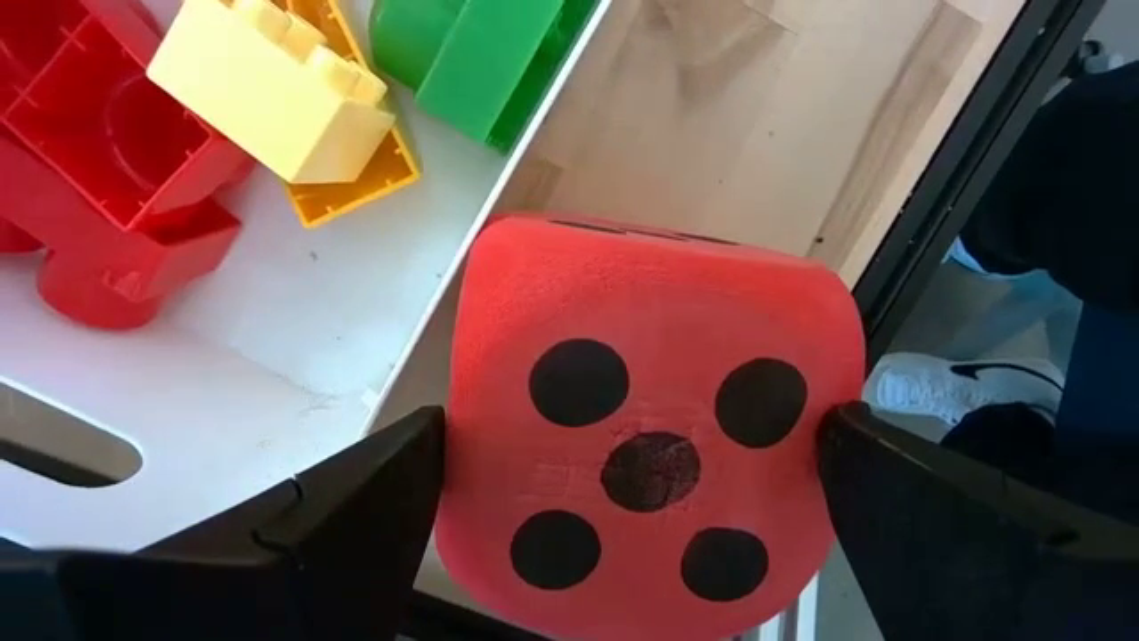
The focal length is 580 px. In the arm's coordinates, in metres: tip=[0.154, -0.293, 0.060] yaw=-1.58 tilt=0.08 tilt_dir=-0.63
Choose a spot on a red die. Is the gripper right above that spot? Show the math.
Red die: at (645, 428)
Where the gripper would land: (627, 426)
Error right in the picture ≈ 0.002 m
Error up in the picture ≈ 0.003 m
Picture right, in the arm's axes = (cos(yaw), sin(yaw)) = (cos(-1.58), sin(-1.58)) = (-0.009, -1.000)
Picture up, in the arm's axes = (-sin(yaw), cos(yaw)) = (1.000, -0.009)
Move = error right · picture right + error up · picture up = 0.002 · (-0.009, -1.000) + 0.003 · (1.000, -0.009) = (0.003, -0.002) m
New position = tip + move = (0.154, -0.293) + (0.003, -0.002) = (0.157, -0.295) m
Distance to move = √(0.003² + (-0.002)²) = 0.004 m
Lined up (within 0.02 m)? 0.004 < 0.02, so yes
